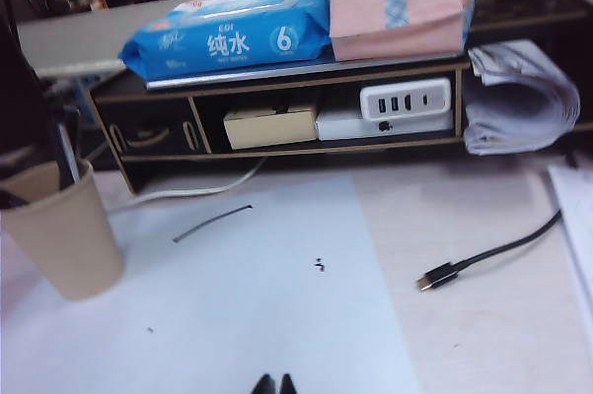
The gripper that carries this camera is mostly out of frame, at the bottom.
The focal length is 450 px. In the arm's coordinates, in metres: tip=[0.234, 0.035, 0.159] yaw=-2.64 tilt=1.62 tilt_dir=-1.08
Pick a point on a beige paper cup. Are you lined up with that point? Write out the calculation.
Beige paper cup: pixel (62, 229)
Spot straight below the gripper: below the image
Gap right in the image ≈ -0.193 m
Gap up in the image ≈ 0.207 m
Image right, in the arm's axes = (cos(yaw), sin(yaw)) = (cos(-2.64), sin(-2.64)) = (-0.877, -0.481)
Image up, in the arm's axes = (-sin(yaw), cos(yaw)) = (0.481, -0.877)
Move = gap right × image right + gap up × image up = -0.193 × (-0.877, -0.481) + 0.207 × (0.481, -0.877) = (0.269, -0.089) m
New position = tip + move = (0.234, 0.035) + (0.269, -0.089) = (0.503, -0.054) m
Length of the move = √(0.269² + (-0.089)²) = 0.283 m
Lined up (within 0.02 m)? 0.283 ≥ 0.02, so no
